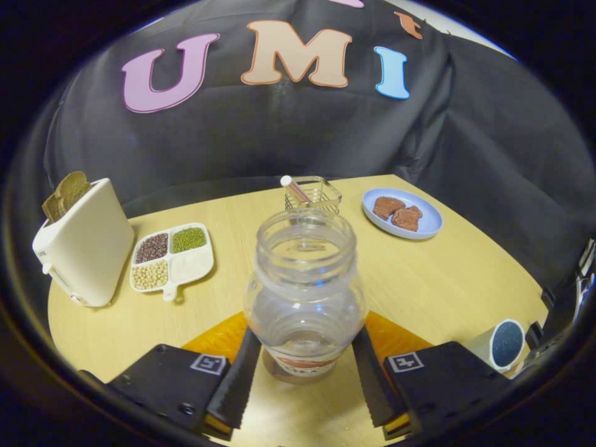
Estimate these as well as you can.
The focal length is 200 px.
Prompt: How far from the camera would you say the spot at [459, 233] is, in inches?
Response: It's roughly 15.6 inches from the lens.

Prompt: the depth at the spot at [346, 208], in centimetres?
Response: 42.0 centimetres.

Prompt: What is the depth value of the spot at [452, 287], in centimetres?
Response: It's about 24.9 centimetres away.

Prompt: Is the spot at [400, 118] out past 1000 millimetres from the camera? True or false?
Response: False.

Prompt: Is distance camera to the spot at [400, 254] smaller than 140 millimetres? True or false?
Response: False.

